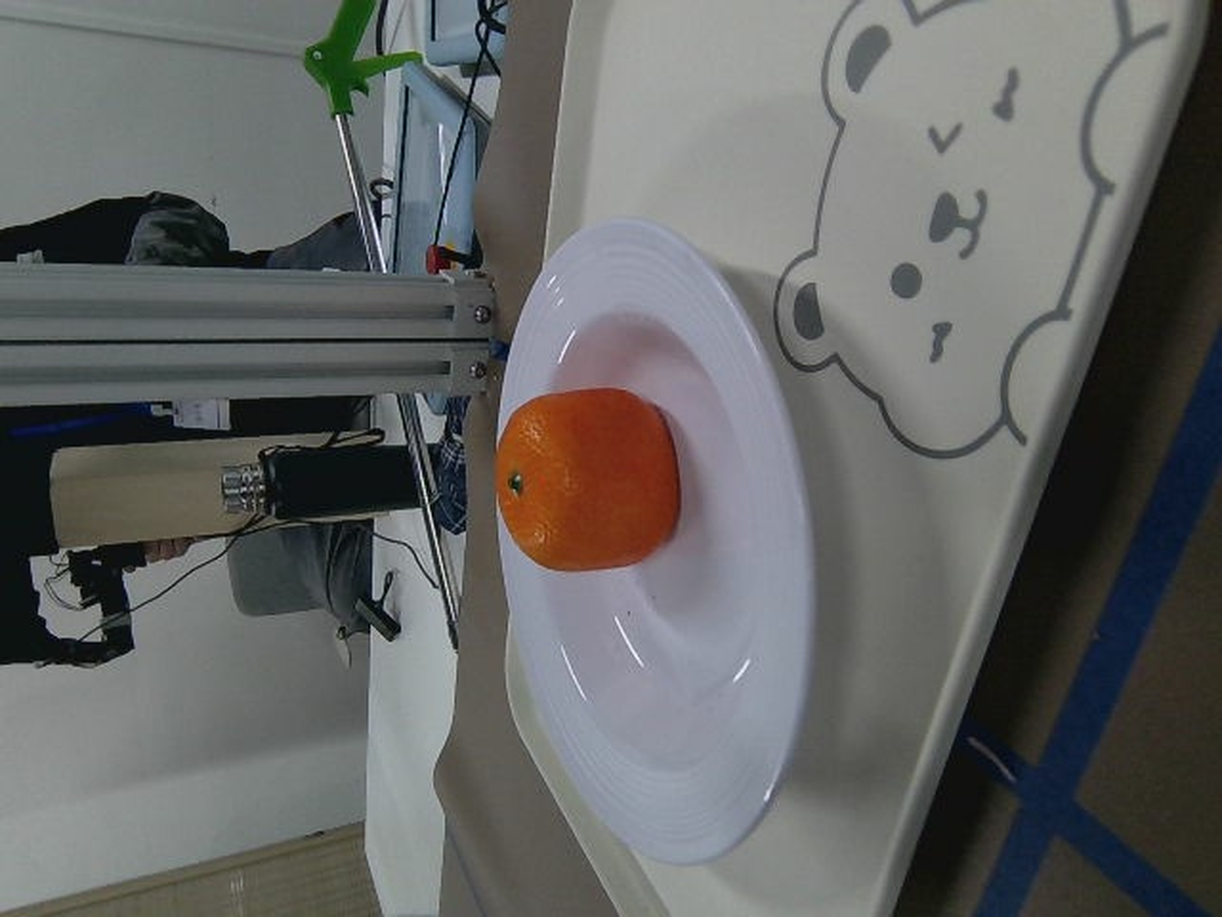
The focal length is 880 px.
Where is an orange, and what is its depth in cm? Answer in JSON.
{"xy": [587, 467], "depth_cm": 30.8}
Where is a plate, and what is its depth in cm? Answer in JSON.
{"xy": [669, 663], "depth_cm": 35.0}
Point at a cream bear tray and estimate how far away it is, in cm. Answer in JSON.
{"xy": [909, 180], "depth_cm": 22.6}
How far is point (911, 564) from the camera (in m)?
0.234
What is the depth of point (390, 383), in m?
0.484
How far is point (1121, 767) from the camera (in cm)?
18.8
